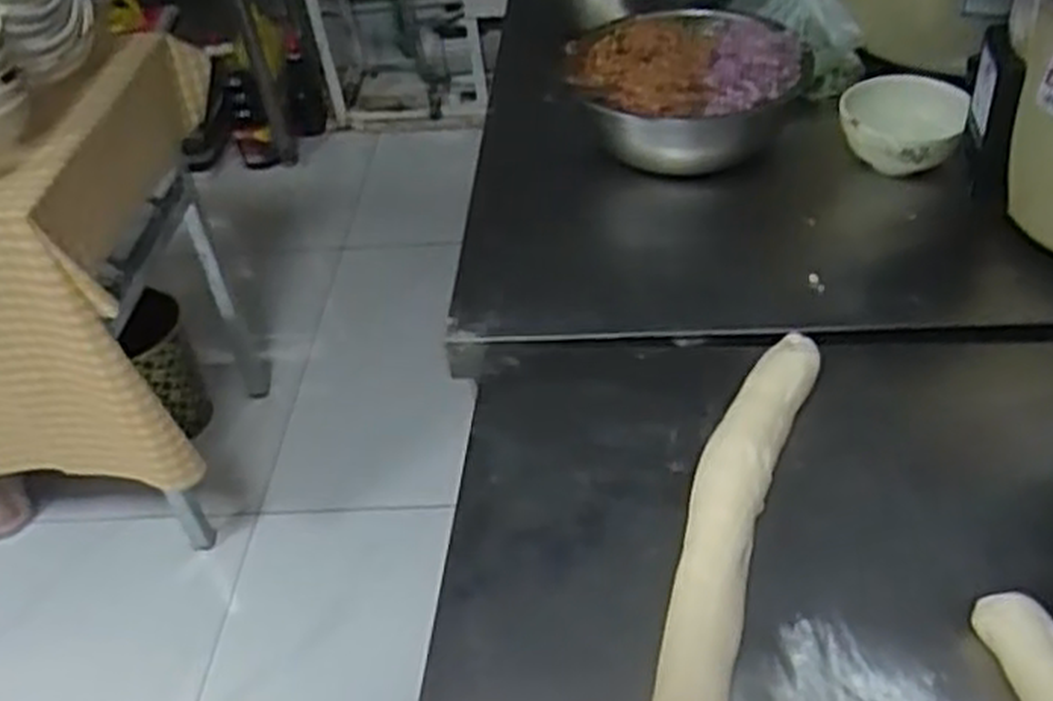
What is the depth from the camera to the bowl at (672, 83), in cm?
100.6
